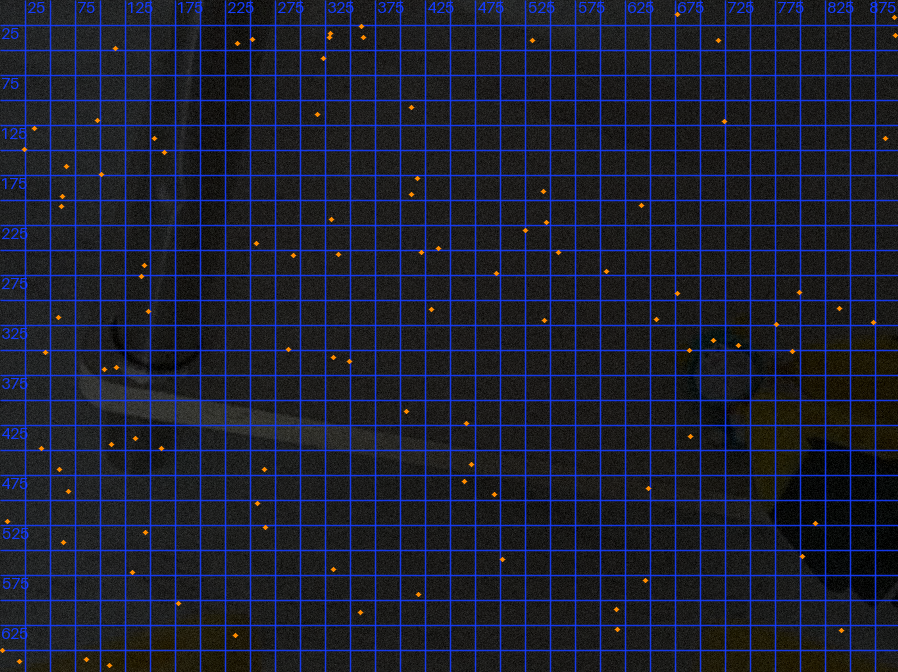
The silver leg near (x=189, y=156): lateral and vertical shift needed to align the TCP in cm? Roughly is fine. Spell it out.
left by seven centimetres, up by two centimetres
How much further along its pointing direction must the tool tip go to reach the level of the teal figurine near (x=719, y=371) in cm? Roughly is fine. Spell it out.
twenty-three centimetres
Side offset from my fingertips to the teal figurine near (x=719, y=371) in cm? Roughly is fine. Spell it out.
right by nine centimetres
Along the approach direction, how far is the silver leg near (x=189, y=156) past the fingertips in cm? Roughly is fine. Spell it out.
thirteen centimetres
